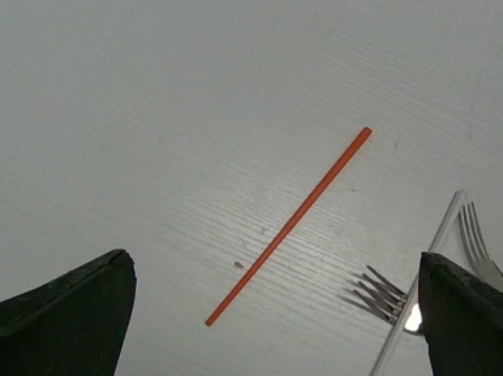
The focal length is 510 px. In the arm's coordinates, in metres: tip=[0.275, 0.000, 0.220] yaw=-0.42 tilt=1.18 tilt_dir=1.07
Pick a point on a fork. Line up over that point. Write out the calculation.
Fork: at (482, 264)
Where the gripper would land: (228, 316)
Gap right in the picture ≈ 0.188 m
Gap up in the picture ≈ 0.041 m
Picture right, in the arm's axes = (cos(yaw), sin(yaw)) = (cos(-0.42), sin(-0.42)) = (0.913, -0.408)
Picture up, in the arm's axes = (-sin(yaw), cos(yaw)) = (0.408, 0.913)
Move = gap right * picture right + gap up * picture up = 0.188 * (0.913, -0.408) + 0.041 * (0.408, 0.913) = (0.188, -0.039) m
New position = tip + move = (0.275, 0.000) + (0.188, -0.039) = (0.463, -0.039) m
Distance to move = sqrt(0.188^2 + (-0.039)^2) = 0.192 m
Lined up before the move (within 0.02 m)? 0.192 >= 0.02, so no
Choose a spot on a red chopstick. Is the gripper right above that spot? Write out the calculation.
Red chopstick: at (364, 134)
Where the gripper would land: (228, 316)
Gap right in the picture ≈ 0.097 m
Gap up in the picture ≈ 0.139 m
Picture right, in the arm's axes = (cos(yaw), sin(yaw)) = (cos(-0.42), sin(-0.42)) = (0.913, -0.408)
Picture up, in the arm's axes = (-sin(yaw), cos(yaw)) = (0.408, 0.913)
Move = gap right * picture right + gap up * picture up = 0.097 * (0.913, -0.408) + 0.139 * (0.408, 0.913) = (0.145, 0.087) m
New position = tip + move = (0.275, 0.000) + (0.145, 0.087) = (0.420, 0.087) m
Distance to move = sqrt(0.145^2 + 0.087^2) = 0.169 m
Lined up (within 0.02 m)? 0.169 >= 0.02, so no
